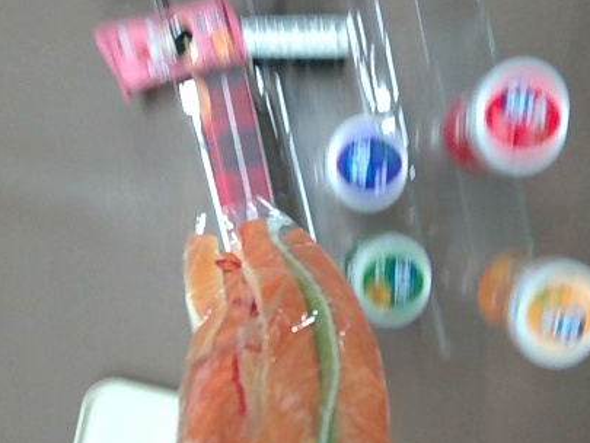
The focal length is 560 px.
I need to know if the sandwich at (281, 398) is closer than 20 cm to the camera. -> yes
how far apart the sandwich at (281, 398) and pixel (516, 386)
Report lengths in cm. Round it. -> 50
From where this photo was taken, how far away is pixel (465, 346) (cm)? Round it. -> 55
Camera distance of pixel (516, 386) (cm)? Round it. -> 55
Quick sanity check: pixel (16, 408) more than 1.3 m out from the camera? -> no
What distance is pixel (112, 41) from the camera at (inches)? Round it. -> 19
